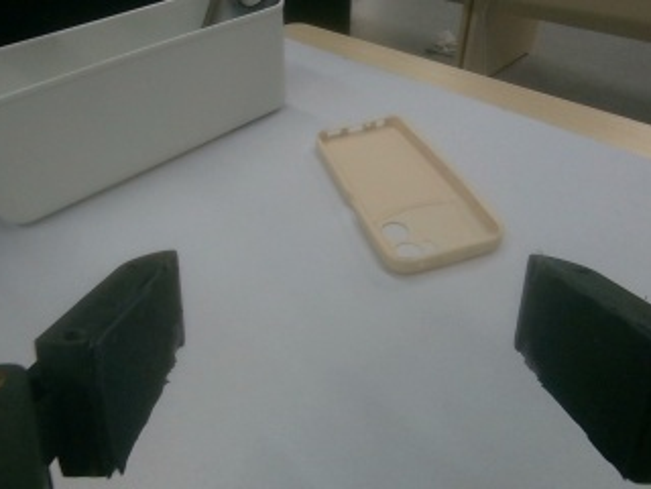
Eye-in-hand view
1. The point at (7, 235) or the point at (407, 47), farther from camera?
point at (407, 47)
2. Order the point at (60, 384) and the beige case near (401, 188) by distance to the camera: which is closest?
point at (60, 384)
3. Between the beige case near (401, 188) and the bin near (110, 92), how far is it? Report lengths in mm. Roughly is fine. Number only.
221
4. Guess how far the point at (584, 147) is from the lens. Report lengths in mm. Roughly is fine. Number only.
365
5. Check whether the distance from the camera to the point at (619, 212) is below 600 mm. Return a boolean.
true
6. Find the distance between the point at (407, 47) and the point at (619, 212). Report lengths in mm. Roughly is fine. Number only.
2116
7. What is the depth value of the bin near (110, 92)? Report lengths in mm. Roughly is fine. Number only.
306
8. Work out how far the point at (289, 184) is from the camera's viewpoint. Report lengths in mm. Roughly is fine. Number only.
345
